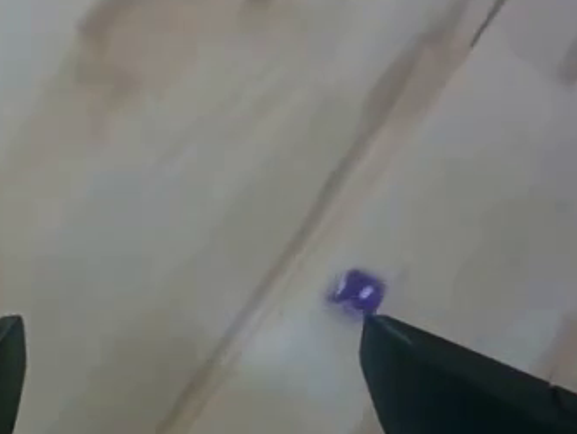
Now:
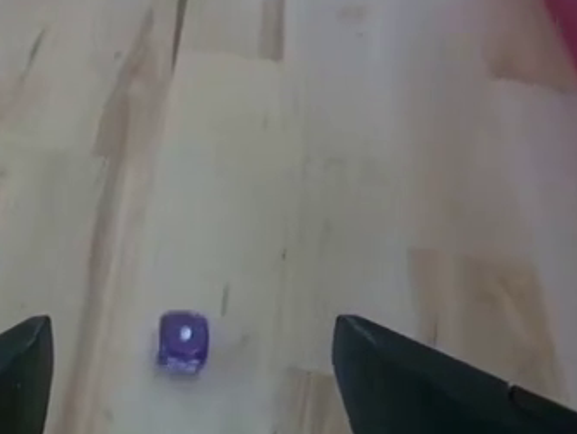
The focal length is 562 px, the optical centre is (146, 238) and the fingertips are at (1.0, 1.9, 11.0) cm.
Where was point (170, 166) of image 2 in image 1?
[417, 146]
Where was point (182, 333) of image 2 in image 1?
[362, 292]
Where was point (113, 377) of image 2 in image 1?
[296, 291]
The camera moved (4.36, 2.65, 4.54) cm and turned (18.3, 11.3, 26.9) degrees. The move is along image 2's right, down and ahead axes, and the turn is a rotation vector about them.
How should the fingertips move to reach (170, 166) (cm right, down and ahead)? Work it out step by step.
In image 1: (417, 146)
Lens distortion: small
With the camera's turn undone = (417, 146) rotated by (-18.3, -11.3, -26.9) degrees = (264, 243)
Shift in x = 264 - 170 = 94 px
Pixels from centre = 264 - 146 = 118 px
Depth = (focal length * move right - pixels from centre * move ahead) / shift = (562 * 4.36 - 118 * 4.54) / 94 = (2450.32 - 535.72) / 94 = 1914.6 / 94 = 20.4 cm
Right of the camera = (x - centre x) * depth / focal length = (170 - 146) * 20.4 / 562 = 0.9 cm
Down from the camera = (y - centre y) * depth / focal length = (166 - 238) * 20.4 / 562 = -2.6 cm
From the fingertips = (right, down, depth) - fingertips = (0.9, -2.6, 20.4) - (1.0, 1.9, 11.0) = (-0.1, -4.5, 9.4) cm
Between the fingers? no
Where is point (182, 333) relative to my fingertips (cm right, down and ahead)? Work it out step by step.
In image 1: (362, 292)
Lens distortion: small
With the camera's turn undone = (362, 292) rotated by (-18.3, -11.3, -26.9) degrees = (296, 388)
Shift in x = 296 - 182 = 114 px
Pixels from centre = 296 - 146 = 150 px
Depth = (focal length * move right - pixels from centre * move ahead) / shift = (562 * 4.36 - 150 * 4.54) / 114 = (2450.32 - 681) / 114 = 1769.32 / 114 = 15.5 cm
Right of the camera = (x - centre x) * depth / focal length = (182 - 146) * 15.5 / 562 = 1.0 cm
Down from the camera = (y - centre y) * depth / focal length = (333 - 238) * 15.5 / 562 = 2.6 cm
From the fingertips = (right, down, depth) - fingertips = (1.0, 2.6, 15.5) - (1.0, 1.9, 11.0) = (0.0, 0.7, 4.5) cm
Between the fingers? no
